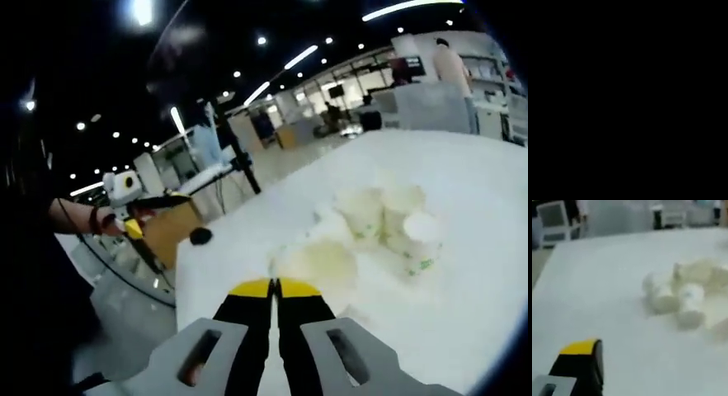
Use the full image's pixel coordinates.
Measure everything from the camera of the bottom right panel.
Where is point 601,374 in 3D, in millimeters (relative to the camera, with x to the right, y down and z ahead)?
(-22, 48, 104)

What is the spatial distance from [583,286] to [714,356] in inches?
16.99

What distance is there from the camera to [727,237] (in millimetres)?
953

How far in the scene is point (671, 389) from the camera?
0.815 feet

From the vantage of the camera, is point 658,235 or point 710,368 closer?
point 710,368

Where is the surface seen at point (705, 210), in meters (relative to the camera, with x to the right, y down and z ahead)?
(1.281, -1.573, 2.601)

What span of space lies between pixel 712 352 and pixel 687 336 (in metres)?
0.063

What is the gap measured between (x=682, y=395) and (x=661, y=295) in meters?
0.223

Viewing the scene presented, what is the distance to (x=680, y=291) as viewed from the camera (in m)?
0.385

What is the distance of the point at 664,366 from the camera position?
0.289 meters

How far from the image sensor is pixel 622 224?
3.650 ft

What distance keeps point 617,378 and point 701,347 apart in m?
0.169

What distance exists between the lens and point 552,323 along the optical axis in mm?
415

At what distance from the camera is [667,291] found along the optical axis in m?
0.396

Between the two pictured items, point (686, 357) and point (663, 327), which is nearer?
point (686, 357)

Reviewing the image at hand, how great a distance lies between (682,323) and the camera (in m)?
0.371

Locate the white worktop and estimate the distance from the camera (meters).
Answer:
(620, 311), 0.437 meters

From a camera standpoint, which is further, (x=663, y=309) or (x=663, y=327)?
(x=663, y=309)
